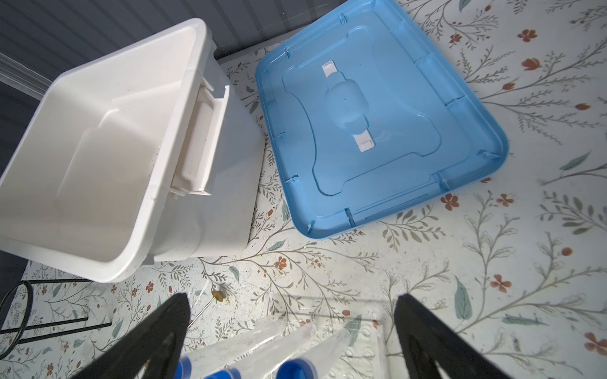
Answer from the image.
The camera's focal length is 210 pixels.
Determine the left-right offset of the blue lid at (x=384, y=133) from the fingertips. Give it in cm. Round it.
Right: 12 cm.

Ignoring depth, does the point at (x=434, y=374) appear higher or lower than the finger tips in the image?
Lower.

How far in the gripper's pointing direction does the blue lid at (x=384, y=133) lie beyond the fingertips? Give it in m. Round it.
0.21 m.

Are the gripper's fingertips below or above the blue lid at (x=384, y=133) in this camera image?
Below.

